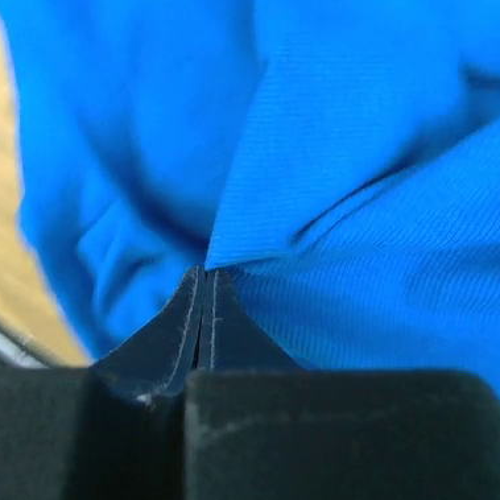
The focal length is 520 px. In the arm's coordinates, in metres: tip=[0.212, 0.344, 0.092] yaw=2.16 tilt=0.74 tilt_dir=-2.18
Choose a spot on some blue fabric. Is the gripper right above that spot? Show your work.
Blue fabric: pixel (312, 107)
Going straight down, the gripper lands at: (271, 224)
Error right in the image ≈ 0.026 m
Error up in the image ≈ 0.049 m
Image right, in the arm's axes = (cos(yaw), sin(yaw)) = (cos(2.16), sin(2.16)) = (-0.556, 0.831)
Image up, in the arm's axes = (-sin(yaw), cos(yaw)) = (-0.831, -0.556)
Move = error right * image right + error up * image up = 0.026 * (-0.556, 0.831) + 0.049 * (-0.831, -0.556) = (-0.055, -0.006) m
Goal = tip + move = (0.212, 0.344) + (-0.055, -0.006) = (0.157, 0.338) m
Distance to move = sqrt((-0.055)^2 + (-0.006)^2) = 0.055 m
Lined up (within 0.02 m)? 0.055 >= 0.02, so no
